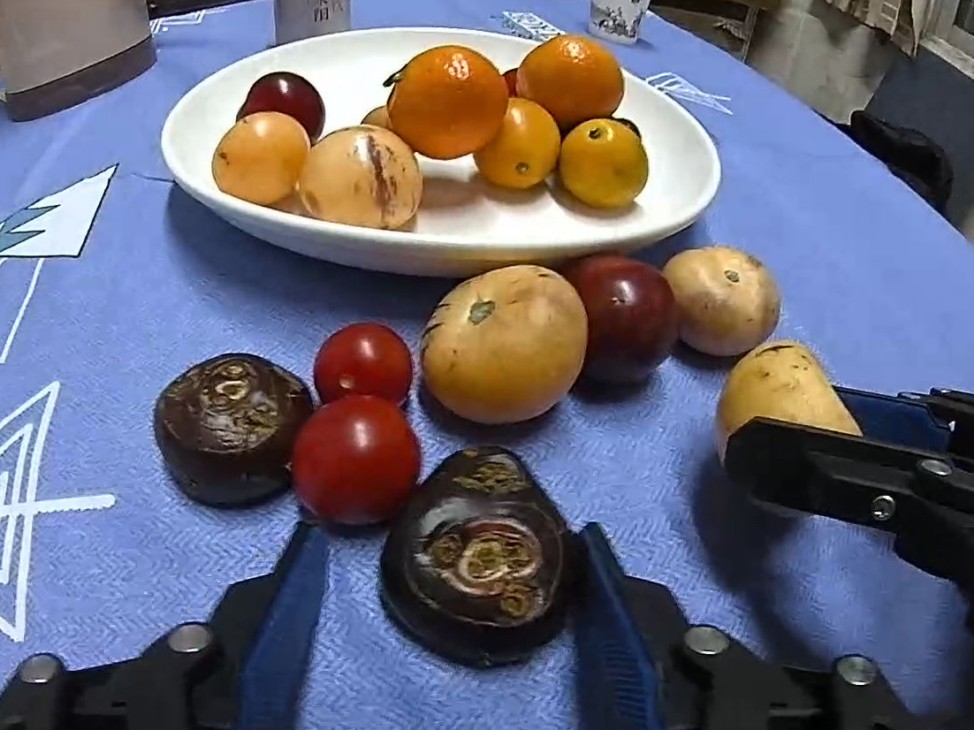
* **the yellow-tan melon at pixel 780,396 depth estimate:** 11.0 cm.
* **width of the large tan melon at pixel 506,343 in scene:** 4.3 cm.
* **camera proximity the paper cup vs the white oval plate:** The white oval plate.
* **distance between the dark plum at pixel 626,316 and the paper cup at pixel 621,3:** 48.8 cm.
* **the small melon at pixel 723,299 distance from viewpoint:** 15.8 cm.
